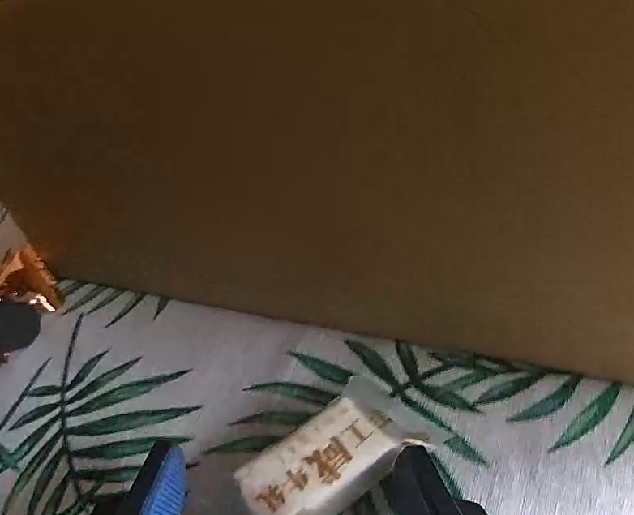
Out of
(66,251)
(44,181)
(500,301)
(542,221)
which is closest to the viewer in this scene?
(542,221)

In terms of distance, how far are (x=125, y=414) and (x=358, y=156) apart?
0.108 m

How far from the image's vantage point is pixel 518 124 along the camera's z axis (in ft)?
0.282

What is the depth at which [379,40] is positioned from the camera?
0.083m

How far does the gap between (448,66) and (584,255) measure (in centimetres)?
5.2

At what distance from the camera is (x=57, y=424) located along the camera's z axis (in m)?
0.147

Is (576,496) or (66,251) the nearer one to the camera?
(576,496)

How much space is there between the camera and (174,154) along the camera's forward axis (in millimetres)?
122

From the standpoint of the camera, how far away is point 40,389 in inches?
6.25

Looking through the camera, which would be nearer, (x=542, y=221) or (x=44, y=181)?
(x=542, y=221)

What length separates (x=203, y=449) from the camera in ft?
0.441

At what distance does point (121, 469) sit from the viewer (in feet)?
0.433

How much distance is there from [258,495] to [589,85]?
0.367 feet

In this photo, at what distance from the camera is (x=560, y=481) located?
0.365 ft

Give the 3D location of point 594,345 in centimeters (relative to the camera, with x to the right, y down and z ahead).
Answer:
(7.7, 2.2, 12.1)

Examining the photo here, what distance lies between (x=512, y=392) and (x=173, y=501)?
0.097 metres

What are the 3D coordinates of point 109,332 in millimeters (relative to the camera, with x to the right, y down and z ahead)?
(-77, 27, 174)

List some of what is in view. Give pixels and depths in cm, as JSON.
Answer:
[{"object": "white wrapped snack bar", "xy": [321, 474], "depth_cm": 11.0}]
